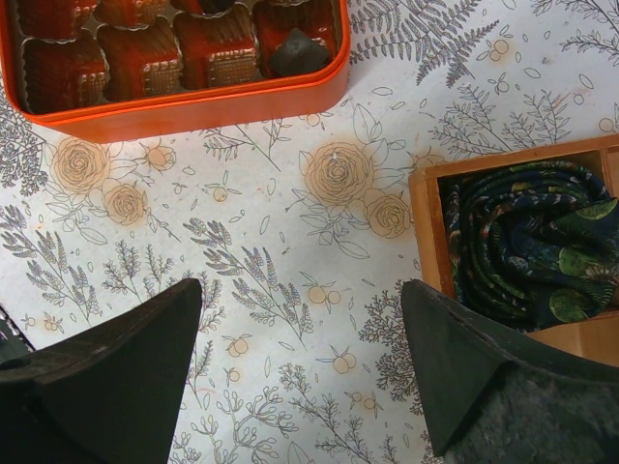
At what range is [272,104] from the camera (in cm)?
23.7

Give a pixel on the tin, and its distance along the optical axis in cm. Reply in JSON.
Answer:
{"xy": [179, 106], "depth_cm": 22.2}

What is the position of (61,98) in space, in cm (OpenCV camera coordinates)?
(-15.4, -8.3, 25.5)

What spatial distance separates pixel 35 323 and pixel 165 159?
0.479ft

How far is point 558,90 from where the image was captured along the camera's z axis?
256 mm

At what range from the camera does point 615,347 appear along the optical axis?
0.730 ft

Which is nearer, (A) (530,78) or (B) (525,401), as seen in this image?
(B) (525,401)

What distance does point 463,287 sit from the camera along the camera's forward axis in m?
0.209

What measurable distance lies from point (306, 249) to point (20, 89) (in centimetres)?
18.5

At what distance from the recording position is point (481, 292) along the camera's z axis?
0.208 m

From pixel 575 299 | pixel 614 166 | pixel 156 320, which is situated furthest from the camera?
pixel 614 166

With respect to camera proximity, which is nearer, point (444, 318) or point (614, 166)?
point (444, 318)

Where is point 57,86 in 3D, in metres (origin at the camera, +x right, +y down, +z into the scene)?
(-0.153, -0.088, 0.250)

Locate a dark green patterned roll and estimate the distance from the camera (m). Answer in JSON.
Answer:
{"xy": [536, 242], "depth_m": 0.197}

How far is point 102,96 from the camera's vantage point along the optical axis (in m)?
0.224

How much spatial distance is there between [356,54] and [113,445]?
24.8 centimetres

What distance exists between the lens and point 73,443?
6.7cm

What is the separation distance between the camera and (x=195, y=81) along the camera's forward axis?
0.245 m

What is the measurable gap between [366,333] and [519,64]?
0.191 m
